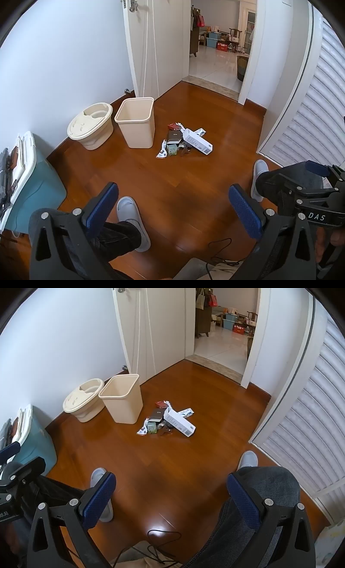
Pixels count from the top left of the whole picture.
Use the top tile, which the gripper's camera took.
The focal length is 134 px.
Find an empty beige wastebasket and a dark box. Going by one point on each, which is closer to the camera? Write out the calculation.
Empty beige wastebasket: at (136, 121), depth ≈ 67.8 cm
Dark box: at (174, 137), depth ≈ 84.6 cm
Compare the depths: 67.8 < 84.6
Closer to the camera: empty beige wastebasket
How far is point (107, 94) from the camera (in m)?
1.037
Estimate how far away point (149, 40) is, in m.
0.751
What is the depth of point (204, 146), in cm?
78.3
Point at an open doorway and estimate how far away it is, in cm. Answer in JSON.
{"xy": [217, 53], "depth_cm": 304.1}
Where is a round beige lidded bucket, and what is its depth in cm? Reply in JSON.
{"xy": [90, 124], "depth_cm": 74.9}
